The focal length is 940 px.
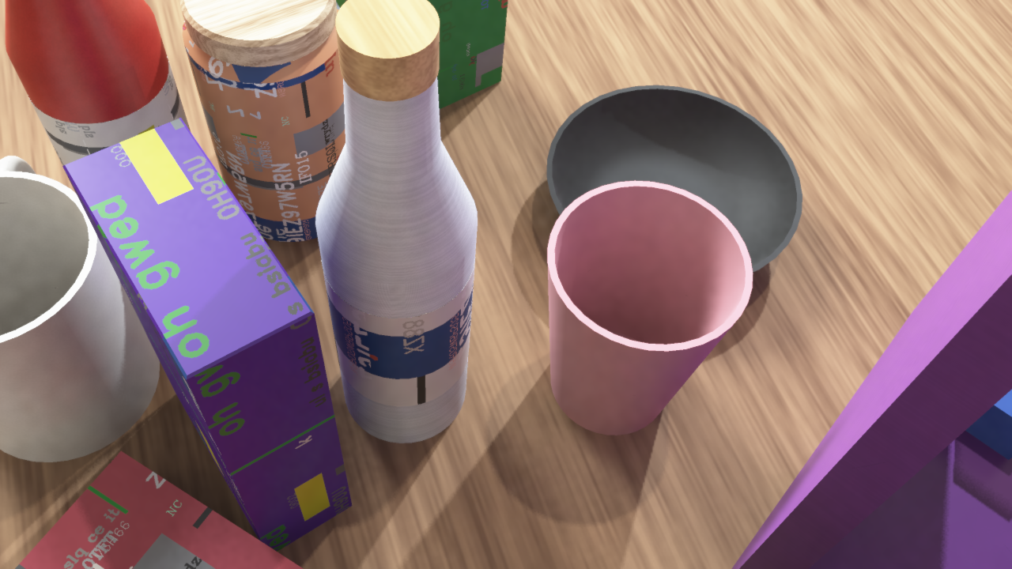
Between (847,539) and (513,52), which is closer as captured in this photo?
(847,539)

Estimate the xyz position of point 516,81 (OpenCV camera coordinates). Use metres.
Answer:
(0.007, -0.127, 0.586)

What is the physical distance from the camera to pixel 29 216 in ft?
1.350

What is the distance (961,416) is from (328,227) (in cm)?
20.9

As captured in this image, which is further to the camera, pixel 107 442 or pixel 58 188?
pixel 107 442

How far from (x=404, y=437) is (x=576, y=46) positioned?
296 millimetres

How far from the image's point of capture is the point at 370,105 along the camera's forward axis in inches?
11.07

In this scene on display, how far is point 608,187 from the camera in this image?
405mm

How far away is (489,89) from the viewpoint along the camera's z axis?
22.86 inches

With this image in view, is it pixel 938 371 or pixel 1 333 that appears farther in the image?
pixel 1 333

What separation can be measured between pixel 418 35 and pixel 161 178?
0.106m

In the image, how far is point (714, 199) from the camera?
0.539m

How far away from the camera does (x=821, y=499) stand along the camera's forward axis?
0.991ft

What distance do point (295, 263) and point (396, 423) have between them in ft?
0.395

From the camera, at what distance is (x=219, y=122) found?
43.4 centimetres

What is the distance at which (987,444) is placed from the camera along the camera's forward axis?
0.449m

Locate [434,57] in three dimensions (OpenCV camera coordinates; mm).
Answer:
(-21, -67, 275)
